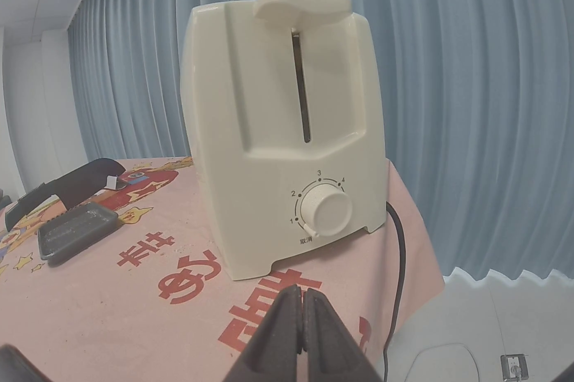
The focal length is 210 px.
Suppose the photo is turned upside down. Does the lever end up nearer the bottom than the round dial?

Yes.

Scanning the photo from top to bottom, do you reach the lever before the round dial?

Yes.

